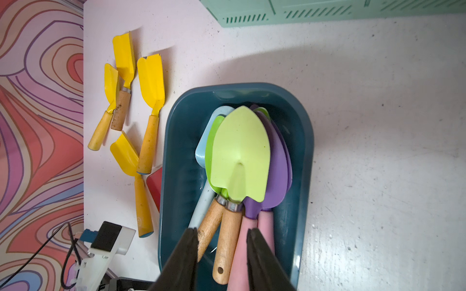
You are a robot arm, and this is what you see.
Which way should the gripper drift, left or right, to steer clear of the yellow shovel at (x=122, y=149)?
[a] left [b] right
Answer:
[b] right
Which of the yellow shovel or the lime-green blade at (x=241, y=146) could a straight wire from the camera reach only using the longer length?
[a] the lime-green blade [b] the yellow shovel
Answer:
[b] the yellow shovel
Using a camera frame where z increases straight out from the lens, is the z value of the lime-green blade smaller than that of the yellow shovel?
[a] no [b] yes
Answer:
[b] yes
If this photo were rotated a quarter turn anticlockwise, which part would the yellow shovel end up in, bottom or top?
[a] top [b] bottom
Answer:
[b] bottom
